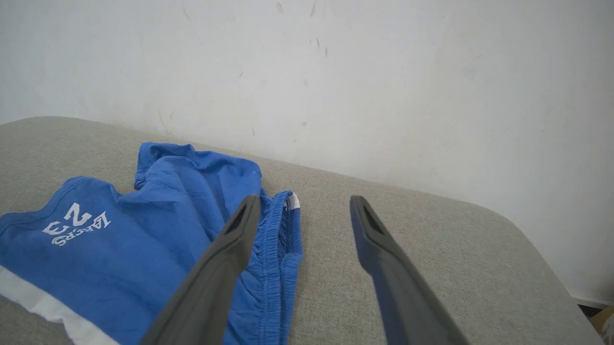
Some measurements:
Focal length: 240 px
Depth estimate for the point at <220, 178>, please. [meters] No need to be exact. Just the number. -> 0.33
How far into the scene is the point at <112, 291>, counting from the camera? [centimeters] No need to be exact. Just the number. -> 20
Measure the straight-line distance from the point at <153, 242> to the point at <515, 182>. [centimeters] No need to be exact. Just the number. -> 66
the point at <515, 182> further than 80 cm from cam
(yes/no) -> No
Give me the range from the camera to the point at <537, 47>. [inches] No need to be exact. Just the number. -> 14
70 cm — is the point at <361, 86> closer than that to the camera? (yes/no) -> Yes
